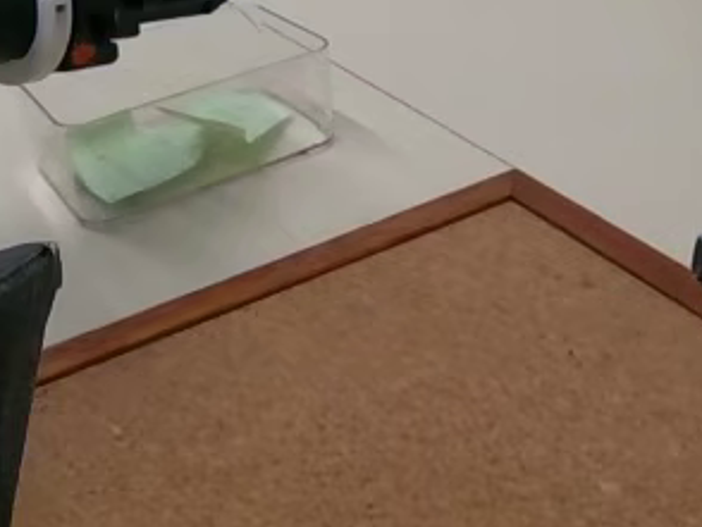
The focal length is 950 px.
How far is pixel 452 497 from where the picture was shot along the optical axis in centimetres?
30.0

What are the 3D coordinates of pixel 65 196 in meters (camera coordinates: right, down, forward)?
(-0.152, -0.036, 0.490)

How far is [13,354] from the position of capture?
0.278 feet

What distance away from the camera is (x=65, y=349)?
1.197ft

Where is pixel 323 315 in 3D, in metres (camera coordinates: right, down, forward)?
(-0.012, 0.020, 0.381)

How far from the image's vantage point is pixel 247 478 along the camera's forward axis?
31.2 cm

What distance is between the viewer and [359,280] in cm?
40.0

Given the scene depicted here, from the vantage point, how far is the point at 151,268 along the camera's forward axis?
432 mm

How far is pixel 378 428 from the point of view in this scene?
1.072 feet

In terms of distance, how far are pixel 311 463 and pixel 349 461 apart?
0.013m

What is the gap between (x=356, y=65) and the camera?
616 millimetres

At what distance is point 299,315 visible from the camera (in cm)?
38.2

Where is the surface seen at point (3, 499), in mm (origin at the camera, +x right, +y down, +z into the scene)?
(-30, 20, 81)
